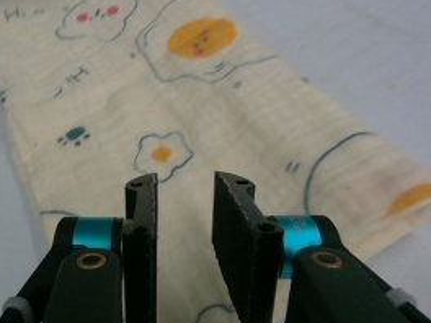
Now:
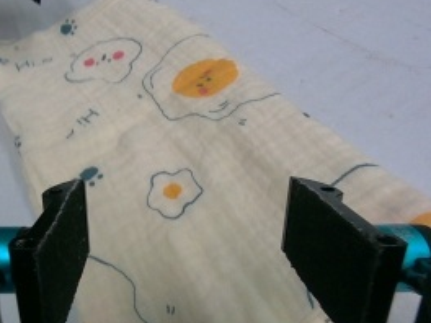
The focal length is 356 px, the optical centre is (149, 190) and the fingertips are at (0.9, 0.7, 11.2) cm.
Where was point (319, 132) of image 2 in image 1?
[316, 98]
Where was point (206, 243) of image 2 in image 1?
[193, 208]
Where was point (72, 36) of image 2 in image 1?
out of view
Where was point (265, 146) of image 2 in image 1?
[260, 110]
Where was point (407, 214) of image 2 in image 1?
[402, 185]
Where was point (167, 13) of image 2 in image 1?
out of view
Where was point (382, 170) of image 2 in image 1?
[380, 139]
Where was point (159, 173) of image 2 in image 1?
[148, 136]
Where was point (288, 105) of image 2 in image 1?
[285, 68]
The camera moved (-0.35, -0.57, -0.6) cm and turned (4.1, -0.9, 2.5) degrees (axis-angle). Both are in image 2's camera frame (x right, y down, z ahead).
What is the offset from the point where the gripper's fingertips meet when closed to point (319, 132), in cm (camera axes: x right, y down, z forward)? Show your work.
Match in image 1: (316, 98)
Lens distortion: small
Without the rotation = (316, 98) rotated by (-4.1, 0.9, -2.5) degrees = (316, 117)
Disparity in y = 117 − 132 = -15 px
Pixels from centre = 117 − 190 = -73 px
Depth = (focal length × move down − pixels from centre × move ahead) / disparity = (356 × (-0.57) − (-73) × (-0.6)) / (-15) = (-202.92 − 43.8) / (-15) = -246.72 / (-15) = 16.4 cm
Right of the camera = (x − centre x) × depth / focal length = (319 − 149) × 16.4 / 356 = 7.8 cm
Down from the camera = (y − centre y) × depth / focal length = (132 − 190) × 16.4 / 356 = -2.7 cm
Offset = (right, down, depth) − fingertips = (7.8, -2.7, 16.4) − (0.9, 0.7, 11.2) = (6.9, -3.4, 5.2) cm
Would the fingertips close on that exact spot? no
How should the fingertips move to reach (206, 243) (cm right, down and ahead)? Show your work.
Match in image 1: (193, 208)
Lens distortion: small
Without the rotation = (193, 208) rotated by (-4.1, 0.9, -2.5) degrees = (200, 232)
Disparity in y = 232 − 243 = -11 px
Pixels from centre = 232 − 190 = 42 px
Depth = (focal length × move down − pixels from centre × move ahead) / disparity = (356 × (-0.57) − 42 × (-0.6)) / (-11) = (-202.92 − (-25.2)) / (-11) = -177.72 / (-11) = 16.2 cm
Right of the camera = (x − centre x) × depth / focal length = (206 − 149) × 16.2 / 356 = 2.6 cm
Down from the camera = (y − centre y) × depth / focal length = (243 − 190) × 16.2 / 356 = 2.4 cm
Offset = (right, down, depth) − fingertips = (2.6, 2.4, 16.2) − (0.9, 0.7, 11.2) = (1.7, 1.7, 5.0) cm
Would the fingertips close on that exact spot? no
